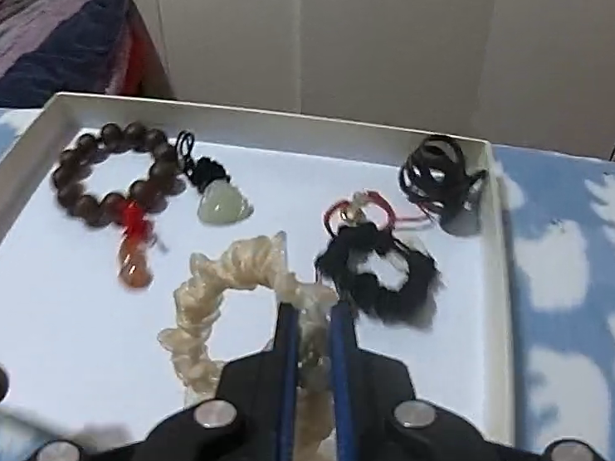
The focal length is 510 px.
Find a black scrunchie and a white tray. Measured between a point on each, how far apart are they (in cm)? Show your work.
Black scrunchie: at (353, 241), depth ≈ 28.4 cm
White tray: at (26, 275), depth ≈ 28.1 cm
Difference in the image plane ≈ 20.3 cm
Depth difference = 28.4 - 28.1 = 0.3 cm
Distance = sqrt(difference in the image plane^2 + depth difference^2) = sqrt(20.3^2 + 0.3^2) = 20.3 cm
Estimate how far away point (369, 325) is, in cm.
26.7
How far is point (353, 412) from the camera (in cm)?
7.8
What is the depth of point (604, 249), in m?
0.299
